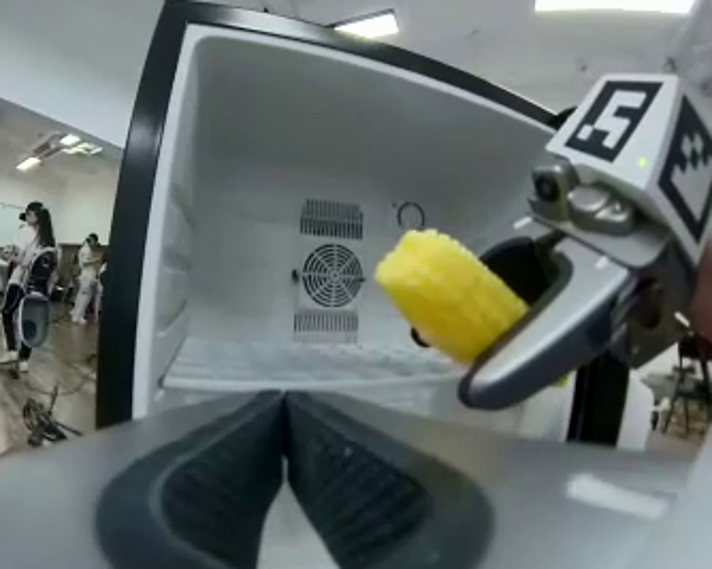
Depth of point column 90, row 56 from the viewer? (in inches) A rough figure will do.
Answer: 67 in
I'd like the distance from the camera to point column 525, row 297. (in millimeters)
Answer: 214 mm
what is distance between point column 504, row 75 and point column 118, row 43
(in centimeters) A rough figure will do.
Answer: 397 cm
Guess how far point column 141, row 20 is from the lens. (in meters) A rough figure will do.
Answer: 1.87 m
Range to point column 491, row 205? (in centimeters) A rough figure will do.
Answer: 41 cm
